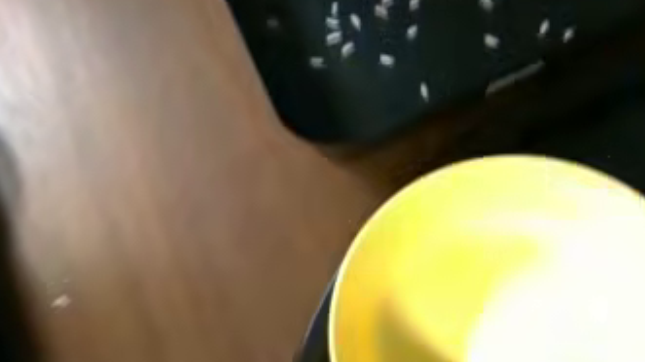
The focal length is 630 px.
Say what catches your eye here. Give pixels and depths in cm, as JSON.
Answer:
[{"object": "yellow bowl", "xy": [527, 304], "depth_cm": 25.1}]

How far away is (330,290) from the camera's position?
26.6 centimetres

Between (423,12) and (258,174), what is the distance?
0.106 meters

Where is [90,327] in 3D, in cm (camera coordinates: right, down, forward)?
(-10.9, 6.9, 28.3)

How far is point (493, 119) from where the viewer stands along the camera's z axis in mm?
272

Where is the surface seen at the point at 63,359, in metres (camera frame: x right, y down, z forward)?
(-0.122, 0.084, 0.281)

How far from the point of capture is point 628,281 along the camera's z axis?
0.220 metres

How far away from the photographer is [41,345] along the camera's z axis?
0.284 m

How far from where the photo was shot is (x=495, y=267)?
9.82 inches

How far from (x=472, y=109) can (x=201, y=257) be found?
13.4cm

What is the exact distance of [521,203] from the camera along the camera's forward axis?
8.97 inches

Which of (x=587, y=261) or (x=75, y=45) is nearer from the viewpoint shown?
(x=587, y=261)

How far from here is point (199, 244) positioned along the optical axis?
0.287 meters

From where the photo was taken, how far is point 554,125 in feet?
0.899

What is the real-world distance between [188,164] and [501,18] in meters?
0.156

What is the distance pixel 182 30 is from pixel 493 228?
18.2 cm

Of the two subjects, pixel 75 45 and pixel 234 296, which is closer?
pixel 234 296

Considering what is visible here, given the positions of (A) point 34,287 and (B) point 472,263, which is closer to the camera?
(B) point 472,263
